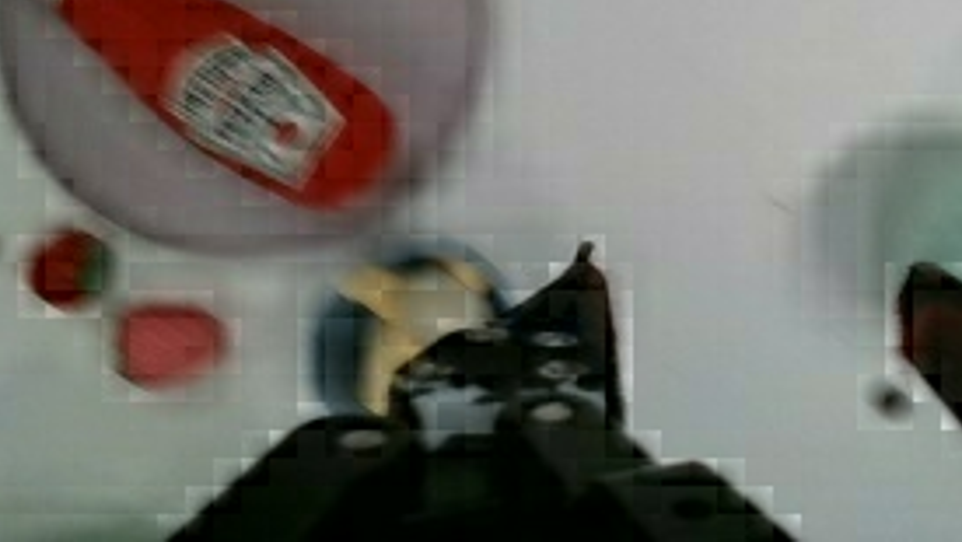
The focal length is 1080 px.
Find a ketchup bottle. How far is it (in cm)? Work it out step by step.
Location: (250, 96)
Edges: (157, 108), (222, 0)
Apparent size = √((222 - 157)² + (108 - 0)²) = 126 px
True size ≈ 6.1 cm
Distance from the camera = focal length · true size / apparent size = 1080 · 6.1 / 126 = 52.3 cm
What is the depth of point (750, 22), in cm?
58.3
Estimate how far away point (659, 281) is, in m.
0.58
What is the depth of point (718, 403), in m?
0.58
